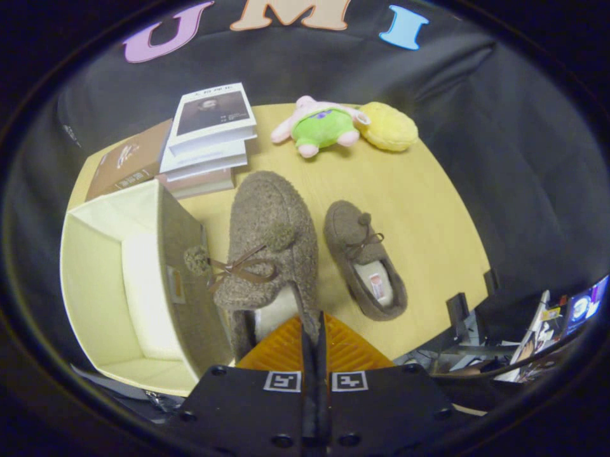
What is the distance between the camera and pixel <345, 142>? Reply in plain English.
I'd estimate 38.5 cm.

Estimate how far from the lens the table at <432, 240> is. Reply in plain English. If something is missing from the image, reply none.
Its depth is about 39.0 cm.

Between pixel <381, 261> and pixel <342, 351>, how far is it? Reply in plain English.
Estimated: 22.0 cm.

